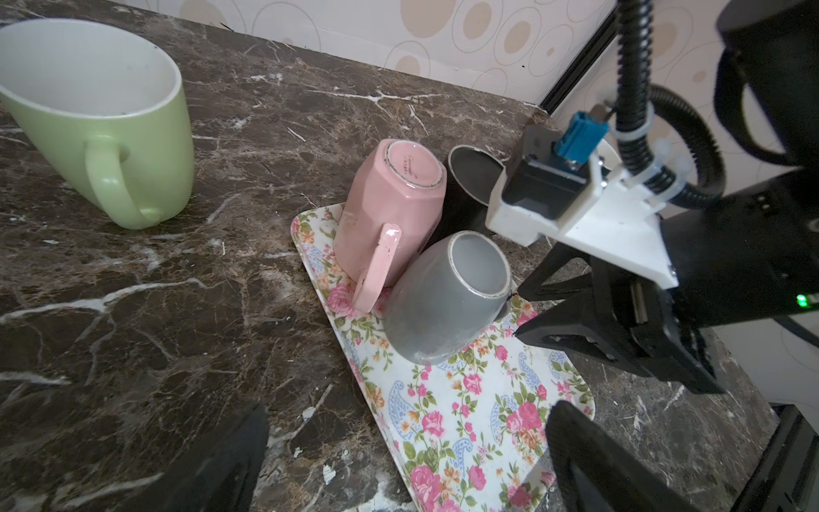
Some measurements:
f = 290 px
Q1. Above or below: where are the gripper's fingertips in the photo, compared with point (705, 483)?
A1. above

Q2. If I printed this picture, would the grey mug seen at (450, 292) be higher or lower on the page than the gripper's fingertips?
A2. higher

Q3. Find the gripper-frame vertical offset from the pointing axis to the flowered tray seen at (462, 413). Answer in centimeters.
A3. 14 cm down

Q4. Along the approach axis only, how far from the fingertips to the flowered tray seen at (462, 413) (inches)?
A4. about 4 in

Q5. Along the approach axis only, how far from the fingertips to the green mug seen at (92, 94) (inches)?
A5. about 6 in

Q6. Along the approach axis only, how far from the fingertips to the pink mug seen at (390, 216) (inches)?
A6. about 5 in

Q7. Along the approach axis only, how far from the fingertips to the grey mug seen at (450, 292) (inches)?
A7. about 4 in

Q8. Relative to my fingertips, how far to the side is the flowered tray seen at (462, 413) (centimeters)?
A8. 5 cm right

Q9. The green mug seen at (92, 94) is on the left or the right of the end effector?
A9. left

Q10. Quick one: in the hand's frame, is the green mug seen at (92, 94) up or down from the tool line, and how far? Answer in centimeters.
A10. 9 cm up

